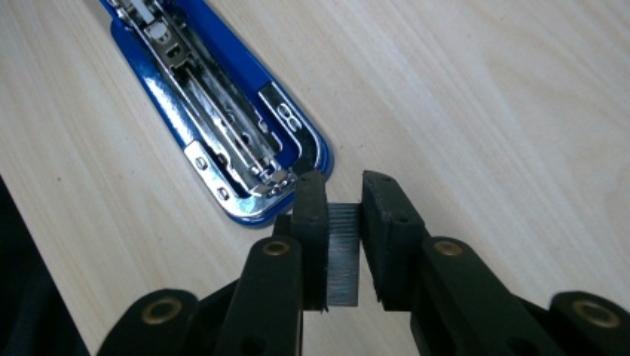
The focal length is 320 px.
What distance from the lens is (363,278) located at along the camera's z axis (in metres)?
0.147

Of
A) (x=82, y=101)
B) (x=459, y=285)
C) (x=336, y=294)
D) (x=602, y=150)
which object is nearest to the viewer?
(x=459, y=285)

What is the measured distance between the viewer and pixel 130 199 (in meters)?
0.165

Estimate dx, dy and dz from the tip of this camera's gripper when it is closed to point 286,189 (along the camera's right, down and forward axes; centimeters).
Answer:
(-2.2, -0.1, 3.7)

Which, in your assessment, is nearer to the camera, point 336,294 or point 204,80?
point 336,294

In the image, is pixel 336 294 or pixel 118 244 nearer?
pixel 336 294

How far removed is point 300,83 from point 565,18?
0.426ft

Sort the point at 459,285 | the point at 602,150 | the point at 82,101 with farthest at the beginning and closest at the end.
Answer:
the point at 82,101
the point at 602,150
the point at 459,285

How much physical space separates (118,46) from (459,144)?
7.34 inches

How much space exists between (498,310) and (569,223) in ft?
0.399

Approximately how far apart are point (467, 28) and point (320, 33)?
0.072 m

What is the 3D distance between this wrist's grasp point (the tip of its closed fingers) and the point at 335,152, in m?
0.049

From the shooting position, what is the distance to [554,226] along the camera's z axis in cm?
14.3

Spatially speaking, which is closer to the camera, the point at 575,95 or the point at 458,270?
the point at 458,270

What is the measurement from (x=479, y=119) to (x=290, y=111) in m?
0.089

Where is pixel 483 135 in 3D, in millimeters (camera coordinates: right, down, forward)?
(79, -20, 151)

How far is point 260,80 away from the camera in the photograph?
0.156 metres

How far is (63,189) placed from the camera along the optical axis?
169mm

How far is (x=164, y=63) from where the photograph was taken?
0.155 m

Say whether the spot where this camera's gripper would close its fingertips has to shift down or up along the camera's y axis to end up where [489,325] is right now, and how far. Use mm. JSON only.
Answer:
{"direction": "down", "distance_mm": 16}

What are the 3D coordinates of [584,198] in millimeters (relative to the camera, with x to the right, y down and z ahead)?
(120, 9, 143)

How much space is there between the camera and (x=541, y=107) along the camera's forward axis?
0.490 feet

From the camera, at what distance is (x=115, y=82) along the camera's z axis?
0.173m

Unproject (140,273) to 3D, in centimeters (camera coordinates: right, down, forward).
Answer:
(-8.7, 4.8, 16.0)

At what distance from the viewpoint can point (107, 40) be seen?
0.581ft

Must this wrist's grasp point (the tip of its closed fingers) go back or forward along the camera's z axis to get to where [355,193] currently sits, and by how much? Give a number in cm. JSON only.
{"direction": "forward", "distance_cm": 4.1}

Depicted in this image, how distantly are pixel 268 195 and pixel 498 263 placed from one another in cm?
10.8
